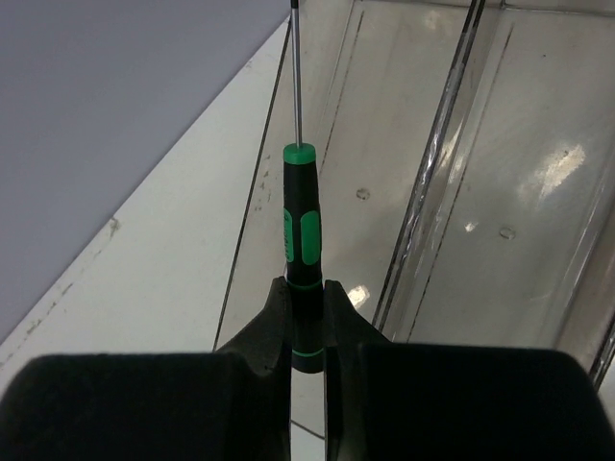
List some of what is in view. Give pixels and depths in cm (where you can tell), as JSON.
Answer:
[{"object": "clear smoky tray", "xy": [380, 144]}, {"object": "black-and-green screwdriver", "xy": [302, 230], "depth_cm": 12.7}]

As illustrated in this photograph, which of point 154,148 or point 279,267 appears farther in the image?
point 154,148

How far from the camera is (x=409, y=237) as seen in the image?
8.38 inches

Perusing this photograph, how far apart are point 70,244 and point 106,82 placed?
168mm

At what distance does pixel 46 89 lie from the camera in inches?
7.52

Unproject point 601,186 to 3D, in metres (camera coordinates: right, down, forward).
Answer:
(0.138, -0.022, 0.178)

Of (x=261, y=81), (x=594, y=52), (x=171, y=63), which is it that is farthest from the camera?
(x=261, y=81)

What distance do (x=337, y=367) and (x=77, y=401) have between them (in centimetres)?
4.9

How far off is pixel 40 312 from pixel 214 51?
30.2 centimetres

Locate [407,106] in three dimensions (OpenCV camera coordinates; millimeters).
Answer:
(54, -72, 213)

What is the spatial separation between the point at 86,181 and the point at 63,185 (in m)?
0.014

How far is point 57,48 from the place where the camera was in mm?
177

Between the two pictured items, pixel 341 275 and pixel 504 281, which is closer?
pixel 504 281

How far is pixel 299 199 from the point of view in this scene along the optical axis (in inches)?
4.85

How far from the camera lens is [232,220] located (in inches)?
10.51

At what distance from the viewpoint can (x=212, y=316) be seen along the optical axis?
27.6 centimetres

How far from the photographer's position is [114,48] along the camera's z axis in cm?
19.4

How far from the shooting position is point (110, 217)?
0.316 m
